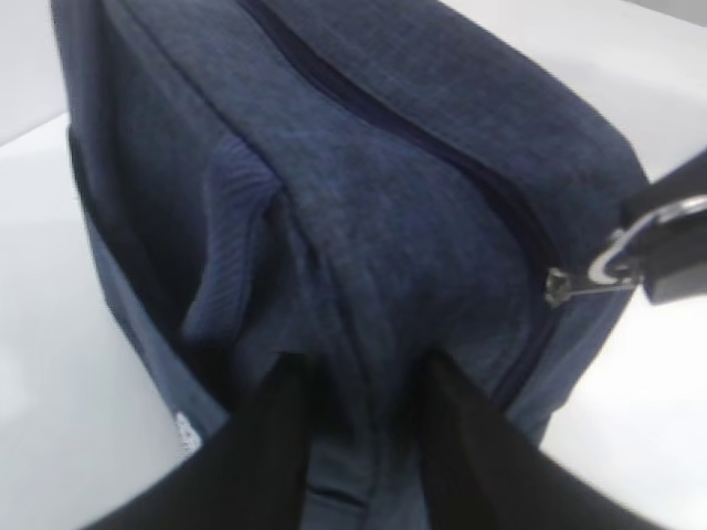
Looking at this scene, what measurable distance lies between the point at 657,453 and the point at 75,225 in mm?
353

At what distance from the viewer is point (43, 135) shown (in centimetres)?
39.2

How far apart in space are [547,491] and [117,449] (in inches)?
9.40

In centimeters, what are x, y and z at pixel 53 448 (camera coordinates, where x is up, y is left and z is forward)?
(-9.3, 13.9, 25.4)

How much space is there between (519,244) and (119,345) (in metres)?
0.236

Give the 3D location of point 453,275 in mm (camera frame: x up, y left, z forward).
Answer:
(-6, -22, 118)

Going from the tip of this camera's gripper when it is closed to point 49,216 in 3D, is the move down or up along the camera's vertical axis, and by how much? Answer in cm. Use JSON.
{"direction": "up", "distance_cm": 5.1}

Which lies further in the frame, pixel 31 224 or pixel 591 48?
pixel 591 48

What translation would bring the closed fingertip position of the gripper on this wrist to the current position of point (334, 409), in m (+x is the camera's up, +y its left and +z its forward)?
(-0.002, 0.006, -0.007)

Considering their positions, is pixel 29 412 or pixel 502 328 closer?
pixel 502 328

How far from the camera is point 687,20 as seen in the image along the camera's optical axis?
0.611 metres

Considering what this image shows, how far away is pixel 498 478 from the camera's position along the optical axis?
72mm

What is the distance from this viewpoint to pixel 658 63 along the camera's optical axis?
525 mm

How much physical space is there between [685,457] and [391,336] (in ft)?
0.829

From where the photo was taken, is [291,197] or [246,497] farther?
[291,197]

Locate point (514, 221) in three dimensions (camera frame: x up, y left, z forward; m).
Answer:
(0.006, -0.038, 0.129)

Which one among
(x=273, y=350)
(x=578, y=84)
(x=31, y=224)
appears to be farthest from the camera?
(x=578, y=84)

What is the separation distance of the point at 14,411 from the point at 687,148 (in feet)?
1.622

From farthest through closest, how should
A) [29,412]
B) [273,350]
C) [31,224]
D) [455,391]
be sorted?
[31,224] → [29,412] → [273,350] → [455,391]

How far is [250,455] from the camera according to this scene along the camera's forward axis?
78 millimetres

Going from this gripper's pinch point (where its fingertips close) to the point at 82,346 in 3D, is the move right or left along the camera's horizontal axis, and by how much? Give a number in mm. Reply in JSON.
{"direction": "left", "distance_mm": 145}

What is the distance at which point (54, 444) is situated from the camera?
10.03 inches

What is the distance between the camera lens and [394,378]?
109 millimetres

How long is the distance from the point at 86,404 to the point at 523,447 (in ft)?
0.815

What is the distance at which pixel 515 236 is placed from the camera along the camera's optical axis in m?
0.129

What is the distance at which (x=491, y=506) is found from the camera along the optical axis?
65 mm

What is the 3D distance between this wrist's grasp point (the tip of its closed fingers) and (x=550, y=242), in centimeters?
5.6
